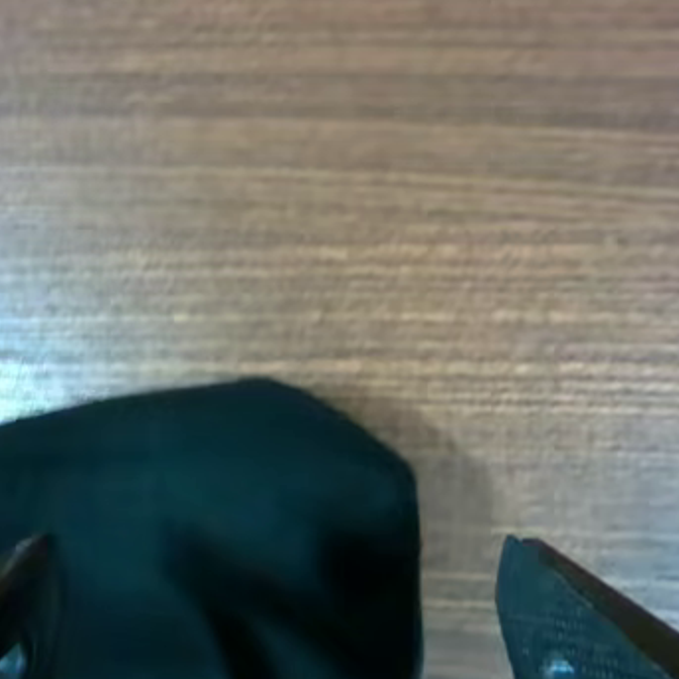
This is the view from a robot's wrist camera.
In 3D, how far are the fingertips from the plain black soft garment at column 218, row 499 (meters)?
0.049
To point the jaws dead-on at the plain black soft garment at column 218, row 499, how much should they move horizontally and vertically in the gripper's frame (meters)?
left by 0.017, then down by 0.021
